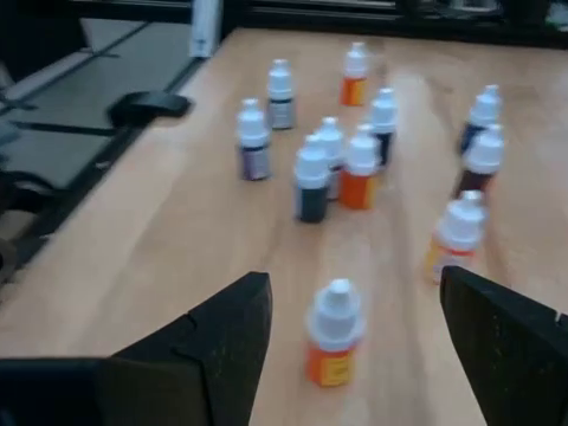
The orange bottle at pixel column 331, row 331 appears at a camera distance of 12 cm.
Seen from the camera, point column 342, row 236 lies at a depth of 20 cm.
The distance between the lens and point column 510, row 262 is 19 cm.
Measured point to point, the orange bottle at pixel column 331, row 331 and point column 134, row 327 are 9 cm apart.
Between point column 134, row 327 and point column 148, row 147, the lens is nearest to point column 134, row 327.
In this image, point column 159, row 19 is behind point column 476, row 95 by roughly 17 cm.
